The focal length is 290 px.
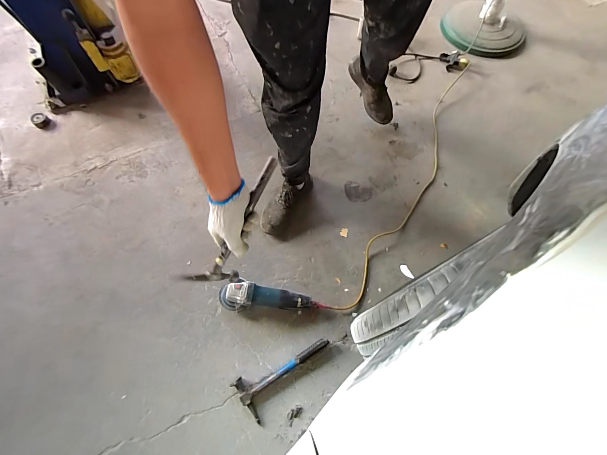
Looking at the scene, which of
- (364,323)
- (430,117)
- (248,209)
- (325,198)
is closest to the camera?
(248,209)

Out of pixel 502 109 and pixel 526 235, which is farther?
pixel 502 109

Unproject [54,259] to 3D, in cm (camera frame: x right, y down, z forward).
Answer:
(-83.8, 10.8, 96.8)

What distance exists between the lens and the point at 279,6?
0.480 metres

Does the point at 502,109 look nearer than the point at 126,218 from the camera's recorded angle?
No

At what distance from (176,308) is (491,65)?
5.638ft

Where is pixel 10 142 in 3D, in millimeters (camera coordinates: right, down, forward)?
(-1196, -349, 1174)

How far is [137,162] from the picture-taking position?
3.615 ft

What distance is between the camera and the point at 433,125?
1.206m

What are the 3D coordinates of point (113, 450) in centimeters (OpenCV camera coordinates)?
(-51.8, 61.1, 78.7)

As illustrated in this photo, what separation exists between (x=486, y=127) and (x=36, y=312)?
182.3cm

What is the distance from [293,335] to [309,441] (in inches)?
13.05

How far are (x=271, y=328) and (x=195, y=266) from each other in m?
0.322

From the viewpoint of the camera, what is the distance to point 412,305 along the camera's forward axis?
479mm

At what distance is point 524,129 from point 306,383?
1306 mm

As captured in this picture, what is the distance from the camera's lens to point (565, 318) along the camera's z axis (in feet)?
1.326

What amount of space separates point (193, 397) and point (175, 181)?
720mm

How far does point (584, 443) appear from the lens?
1.109 feet

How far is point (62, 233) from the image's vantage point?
100.8cm

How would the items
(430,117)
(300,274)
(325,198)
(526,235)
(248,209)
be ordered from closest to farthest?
(526,235)
(248,209)
(300,274)
(325,198)
(430,117)

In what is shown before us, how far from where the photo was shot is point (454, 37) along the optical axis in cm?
141.0

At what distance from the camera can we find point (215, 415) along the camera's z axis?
2.658ft

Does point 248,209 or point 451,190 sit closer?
point 248,209
